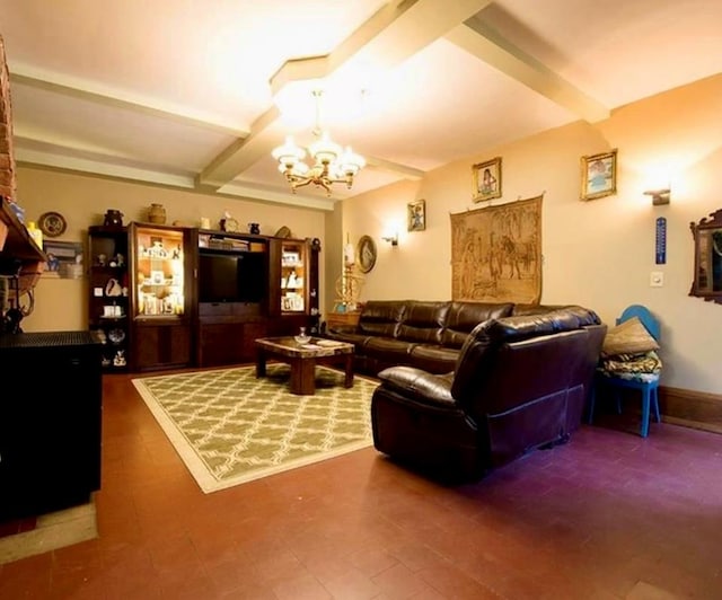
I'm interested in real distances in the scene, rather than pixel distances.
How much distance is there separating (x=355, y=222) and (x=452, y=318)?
2.96m

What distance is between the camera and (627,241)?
371cm

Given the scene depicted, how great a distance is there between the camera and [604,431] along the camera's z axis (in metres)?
3.25

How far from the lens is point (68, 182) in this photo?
5.35 meters

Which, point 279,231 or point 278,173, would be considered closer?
point 278,173

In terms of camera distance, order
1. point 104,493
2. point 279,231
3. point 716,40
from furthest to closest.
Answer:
point 279,231 > point 716,40 > point 104,493

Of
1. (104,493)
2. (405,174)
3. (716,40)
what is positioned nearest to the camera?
(104,493)

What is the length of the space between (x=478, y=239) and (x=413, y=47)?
9.19ft

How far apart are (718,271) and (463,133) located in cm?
263

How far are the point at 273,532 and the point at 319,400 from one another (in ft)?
6.88

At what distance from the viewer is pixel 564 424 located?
2.77 meters

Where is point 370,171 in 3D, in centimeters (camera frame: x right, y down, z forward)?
(14, -188, 584)

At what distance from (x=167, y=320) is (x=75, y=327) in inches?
47.2

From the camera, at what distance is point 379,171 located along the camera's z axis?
579 centimetres

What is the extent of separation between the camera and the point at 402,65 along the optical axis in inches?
121

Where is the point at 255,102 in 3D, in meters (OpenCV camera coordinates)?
(-0.96, -1.80, 3.62)

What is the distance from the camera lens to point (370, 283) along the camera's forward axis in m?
6.77

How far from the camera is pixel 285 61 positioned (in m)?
2.99

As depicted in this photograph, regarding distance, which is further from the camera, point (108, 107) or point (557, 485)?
point (108, 107)

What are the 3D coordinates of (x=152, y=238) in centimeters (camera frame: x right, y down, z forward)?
(-305, -90, 581)

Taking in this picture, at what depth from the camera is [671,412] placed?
3.42m

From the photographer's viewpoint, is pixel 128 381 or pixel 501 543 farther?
pixel 128 381

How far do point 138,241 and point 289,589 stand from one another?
17.2 feet
